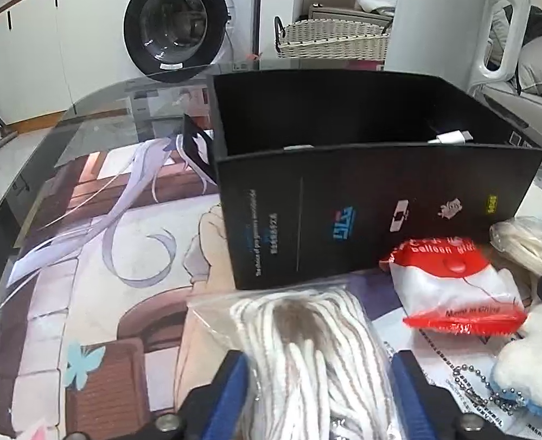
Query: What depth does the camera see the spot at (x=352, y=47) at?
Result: Approximately 95.8 centimeters.
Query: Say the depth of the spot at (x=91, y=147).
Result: Approximately 30.8 centimeters.
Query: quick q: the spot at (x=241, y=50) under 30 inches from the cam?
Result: No
